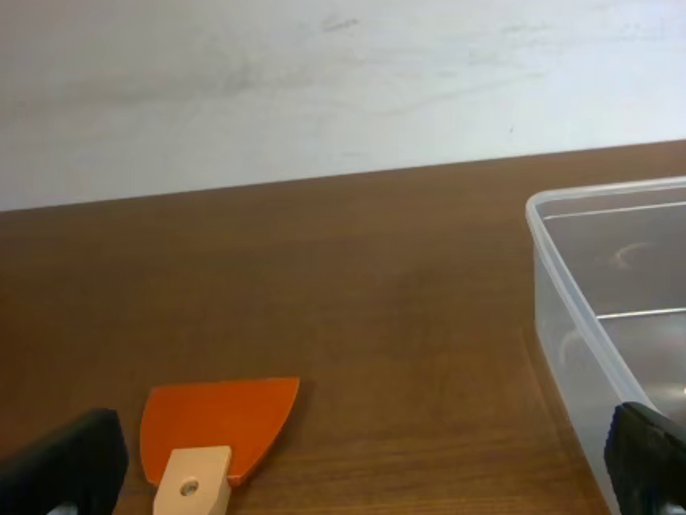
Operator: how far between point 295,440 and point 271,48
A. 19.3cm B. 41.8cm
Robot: B
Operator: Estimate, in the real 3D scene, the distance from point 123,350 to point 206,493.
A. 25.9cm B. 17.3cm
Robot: B
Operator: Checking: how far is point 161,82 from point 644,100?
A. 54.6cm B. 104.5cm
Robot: A
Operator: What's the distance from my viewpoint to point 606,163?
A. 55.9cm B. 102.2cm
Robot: A
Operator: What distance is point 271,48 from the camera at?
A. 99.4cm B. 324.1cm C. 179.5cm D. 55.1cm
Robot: D
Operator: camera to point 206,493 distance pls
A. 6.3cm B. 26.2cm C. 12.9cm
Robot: B
